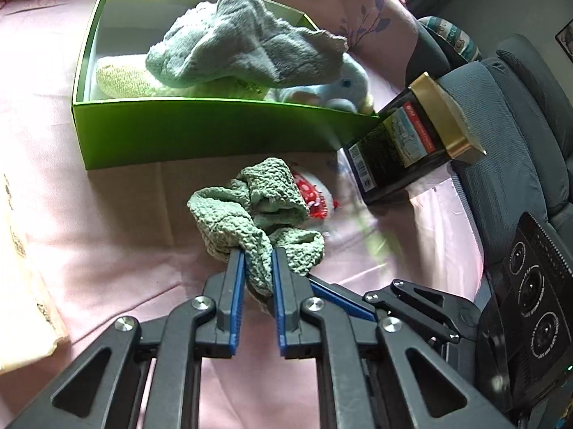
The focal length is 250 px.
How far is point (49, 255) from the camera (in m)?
0.117
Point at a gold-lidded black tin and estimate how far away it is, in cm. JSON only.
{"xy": [423, 130], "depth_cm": 20.7}
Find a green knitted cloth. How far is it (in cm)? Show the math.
Pixel: (265, 204)
Endpoints: (210, 254), (306, 207)
Span in pixels = sqrt((306 - 210)^2 + (254 - 207)^2) = 107 px
Real span ≈ 6.1 cm
Depth = focal length * real span / span in pixels = 250 * 6.1 / 107 = 14.3 cm
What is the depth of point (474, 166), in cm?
59.6
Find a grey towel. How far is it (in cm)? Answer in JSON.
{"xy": [231, 37], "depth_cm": 13.2}
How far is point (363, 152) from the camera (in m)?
0.279
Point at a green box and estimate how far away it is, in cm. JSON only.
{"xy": [136, 9], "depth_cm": 20.5}
